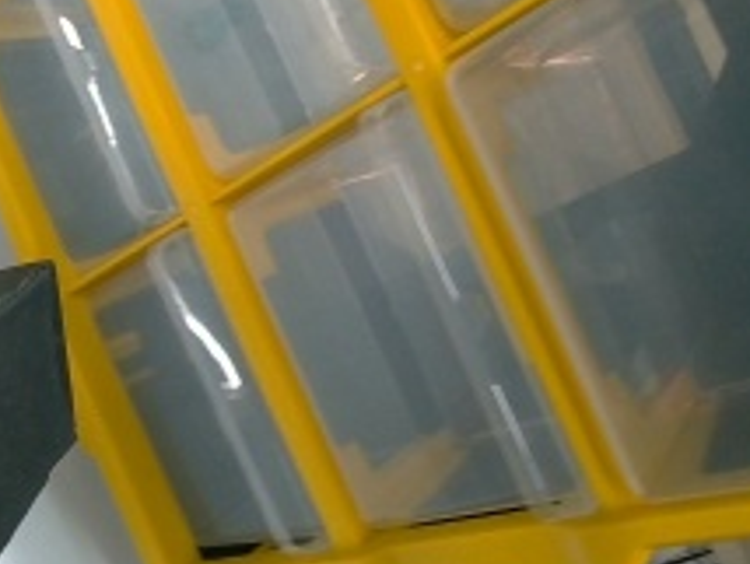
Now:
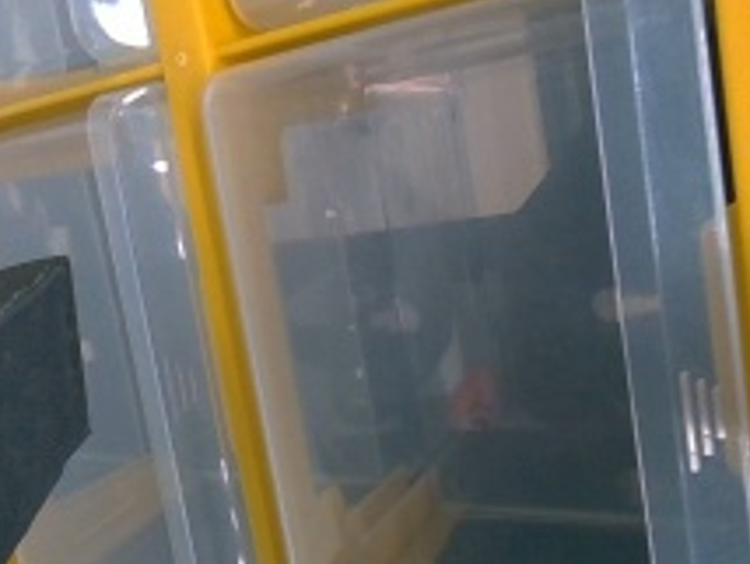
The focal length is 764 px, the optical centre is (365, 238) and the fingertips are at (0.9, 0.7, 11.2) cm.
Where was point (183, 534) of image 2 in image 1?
[515, 443]
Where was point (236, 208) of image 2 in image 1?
[498, 173]
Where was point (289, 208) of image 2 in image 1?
[528, 169]
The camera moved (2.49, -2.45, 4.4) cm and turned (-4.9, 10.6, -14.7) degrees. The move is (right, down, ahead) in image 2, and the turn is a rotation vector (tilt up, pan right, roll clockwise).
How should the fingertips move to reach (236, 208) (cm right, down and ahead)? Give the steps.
Same point in image 1: (498, 173)
Lens distortion: small
Without the rotation = (498, 173) rotated by (4.9, -10.6, 14.7) degrees = (378, 127)
Shift in x = 378 − 236 = 142 px
Pixels from centre = 378 − 365 = 13 px
Depth = (focal length × move right − pixels from centre × move ahead) ÷ shift = (764 × 2.49 − 13 × 4.4) ÷ 142 = (1902.36 − 57.2) ÷ 142 = 1845.16 ÷ 142 = 13.0 cm
Right of the camera = (x − centre x) × depth ÷ focal length = (236 − 365) × 13.0 ÷ 764 = -2.2 cm
Down from the camera = (y − centre y) × depth ÷ focal length = (208 − 238) × 13.0 ÷ 764 = -0.5 cm
From the fingertips = (right, down, depth) − fingertips = (-2.2, -0.5, 13.0) − (0.9, 0.7, 11.2) = (-3.1, -1.2, 1.8) cm
Is that point where the fingertips would close? no
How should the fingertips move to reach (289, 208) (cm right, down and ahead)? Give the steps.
Same point in image 1: (528, 169)
Lens distortion: small
Without the rotation = (528, 169) rotated by (4.9, -10.6, 14.7) degrees = (407, 131)
Shift in x = 407 − 289 = 118 px
Pixels from centre = 407 − 365 = 42 px
Depth = (focal length × move right − pixels from centre × move ahead) ÷ shift = (764 × 2.49 − 42 × 4.4) ÷ 118 = (1902.36 − 184.8) ÷ 118 = 1717.56 ÷ 118 = 14.6 cm
Right of the camera = (x − centre x) × depth ÷ focal length = (289 − 365) × 14.6 ÷ 764 = -1.5 cm
Down from the camera = (y − centre y) × depth ÷ focal length = (208 − 238) × 14.6 ÷ 764 = -0.6 cm
From the fingertips = (right, down, depth) − fingertips = (-1.5, -0.6, 14.6) − (0.9, 0.7, 11.2) = (-2.4, -1.3, 3.4) cm
Is that point where the fingertips would close? no
